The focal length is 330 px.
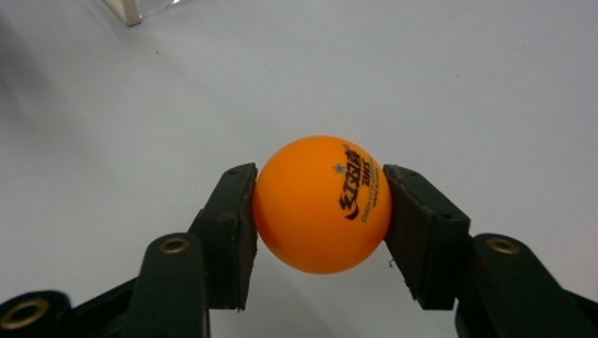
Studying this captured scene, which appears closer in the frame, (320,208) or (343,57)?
(320,208)

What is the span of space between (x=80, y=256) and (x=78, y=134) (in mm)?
75

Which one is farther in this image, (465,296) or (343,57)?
(343,57)

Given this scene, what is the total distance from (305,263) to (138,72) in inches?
7.82

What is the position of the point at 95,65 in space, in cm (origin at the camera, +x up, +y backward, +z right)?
(7.0, -21.6, -13.7)

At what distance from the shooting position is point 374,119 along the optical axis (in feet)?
0.68

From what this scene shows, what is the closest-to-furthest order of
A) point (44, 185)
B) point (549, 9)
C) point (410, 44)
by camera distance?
point (44, 185), point (410, 44), point (549, 9)

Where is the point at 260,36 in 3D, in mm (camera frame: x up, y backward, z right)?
(98, -242, -29)

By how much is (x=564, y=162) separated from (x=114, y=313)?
0.24m

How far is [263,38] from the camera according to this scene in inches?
9.52

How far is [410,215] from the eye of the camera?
76mm

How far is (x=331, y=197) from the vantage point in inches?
2.61

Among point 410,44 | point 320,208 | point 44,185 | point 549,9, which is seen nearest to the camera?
point 320,208

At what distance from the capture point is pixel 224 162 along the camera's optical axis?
18.4 centimetres

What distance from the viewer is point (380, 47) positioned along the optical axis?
0.802 ft

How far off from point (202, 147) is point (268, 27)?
0.385 feet

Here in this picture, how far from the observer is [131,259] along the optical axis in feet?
0.50

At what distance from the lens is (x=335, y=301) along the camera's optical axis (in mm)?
150

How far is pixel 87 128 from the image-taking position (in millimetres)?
190

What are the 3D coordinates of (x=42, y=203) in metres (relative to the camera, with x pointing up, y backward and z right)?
(-0.018, -0.165, -0.132)

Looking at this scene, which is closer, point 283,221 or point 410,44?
point 283,221

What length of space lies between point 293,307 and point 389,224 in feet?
0.27

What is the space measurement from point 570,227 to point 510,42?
0.15 meters
